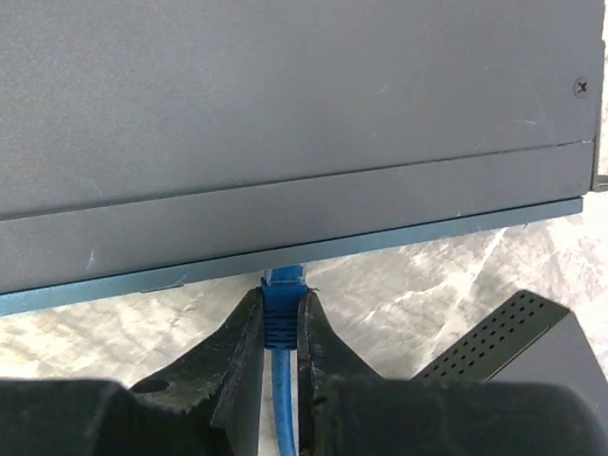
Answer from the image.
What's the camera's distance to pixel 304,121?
126 mm
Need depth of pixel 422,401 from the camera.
33 mm
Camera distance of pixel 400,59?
131 mm
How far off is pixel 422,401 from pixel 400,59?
117 mm
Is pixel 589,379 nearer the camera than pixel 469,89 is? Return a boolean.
false
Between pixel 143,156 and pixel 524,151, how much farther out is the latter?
37 mm
